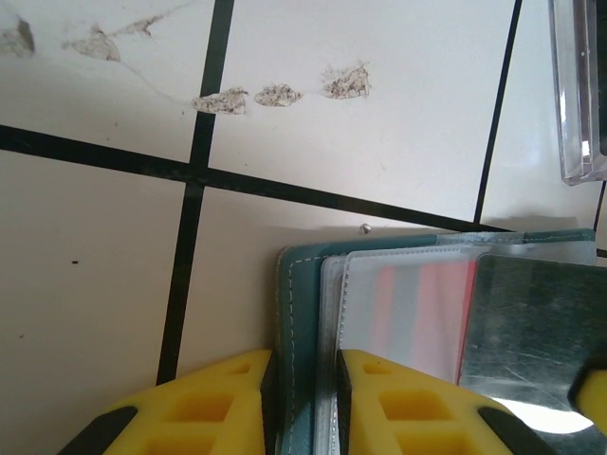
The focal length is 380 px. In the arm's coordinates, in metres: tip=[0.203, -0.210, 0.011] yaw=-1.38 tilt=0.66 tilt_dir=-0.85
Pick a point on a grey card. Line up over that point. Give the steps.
Grey card: at (542, 321)
Spot straight below the gripper: (307, 366)
Offset right in the image ≈ 0.081 m
Offset up in the image ≈ 0.000 m
Image right, in the arm's axes = (cos(yaw), sin(yaw)) = (cos(-1.38), sin(-1.38)) = (0.190, -0.982)
Image up, in the arm's axes = (-sin(yaw), cos(yaw)) = (0.982, 0.190)
Move = offset right × image right + offset up × image up = 0.081 × (0.190, -0.982) + 0.000 × (0.982, 0.190) = (0.015, -0.080) m
New position = tip + move = (0.203, -0.210) + (0.015, -0.080) = (0.218, -0.290) m
Distance to move = √(0.015² + (-0.080)²) = 0.081 m
Lined up to begin with (within 0.02 m)? 0.081 ≥ 0.02, so no
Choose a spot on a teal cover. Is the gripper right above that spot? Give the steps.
Teal cover: at (302, 284)
Spot straight below the gripper: (307, 366)
Offset right in the image ≈ -0.004 m
Offset up in the image ≈ 0.023 m
Image right, in the arm's axes = (cos(yaw), sin(yaw)) = (cos(-1.38), sin(-1.38)) = (0.190, -0.982)
Image up, in the arm's axes = (-sin(yaw), cos(yaw)) = (0.982, 0.190)
Move = offset right × image right + offset up × image up = -0.004 × (0.190, -0.982) + 0.023 × (0.982, 0.190) = (0.022, 0.008) m
New position = tip + move = (0.203, -0.210) + (0.022, 0.008) = (0.225, -0.202) m
Distance to move = √(0.022² + 0.008²) = 0.023 m
Lined up (within 0.02 m)? 0.023 ≥ 0.02, so no
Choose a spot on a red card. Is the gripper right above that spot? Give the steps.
Red card: at (427, 303)
Spot straight below the gripper: (307, 366)
Offset right in the image ≈ 0.041 m
Offset up in the image ≈ 0.009 m
Image right, in the arm's axes = (cos(yaw), sin(yaw)) = (cos(-1.38), sin(-1.38)) = (0.190, -0.982)
Image up, in the arm's axes = (-sin(yaw), cos(yaw)) = (0.982, 0.190)
Move = offset right × image right + offset up × image up = 0.041 × (0.190, -0.982) + 0.009 × (0.982, 0.190) = (0.017, -0.039) m
New position = tip + move = (0.203, -0.210) + (0.017, -0.039) = (0.220, -0.249) m
Distance to move = √(0.017² + (-0.039)²) = 0.043 m
Lined up (within 0.02 m)? 0.043 ≥ 0.02, so no
